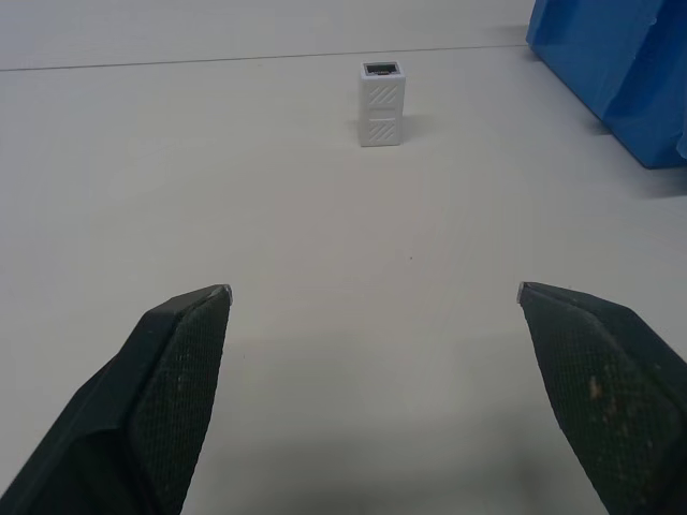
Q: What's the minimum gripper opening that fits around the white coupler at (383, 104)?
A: roughly 2.1 centimeters
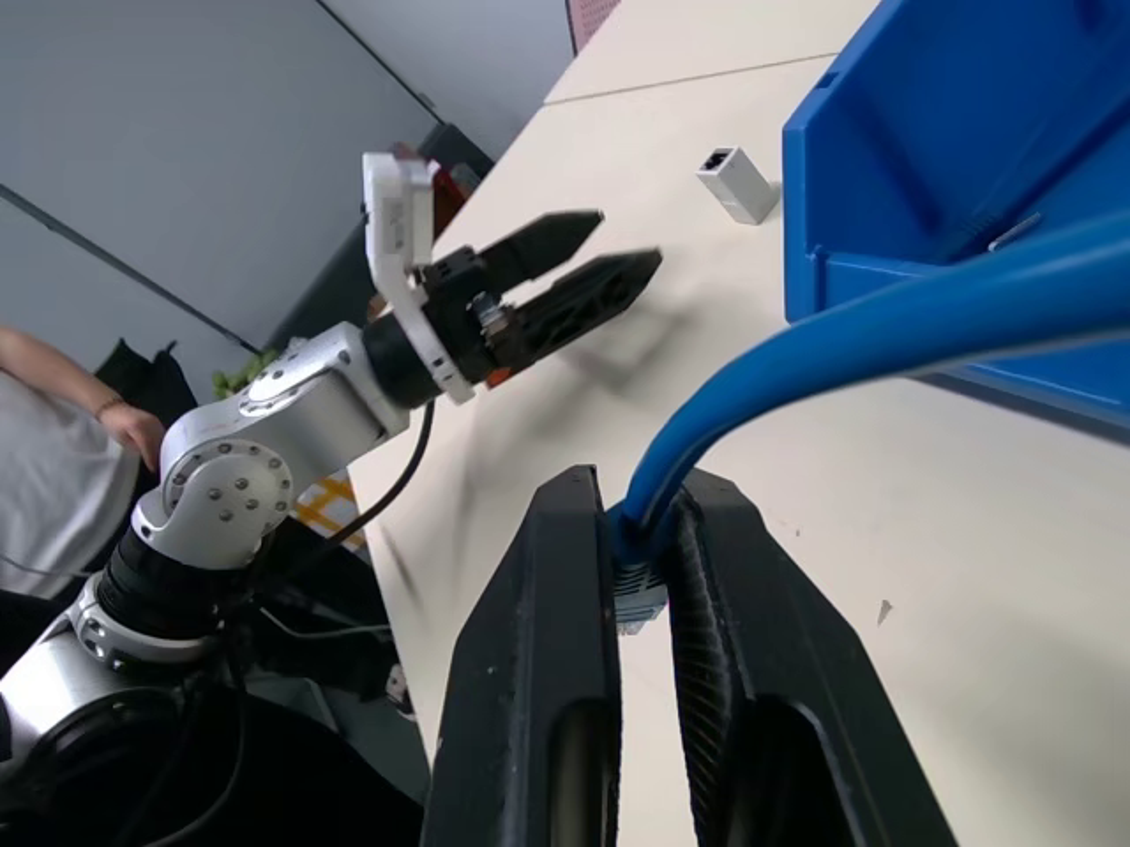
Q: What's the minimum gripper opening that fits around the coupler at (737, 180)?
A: roughly 2.2 centimeters
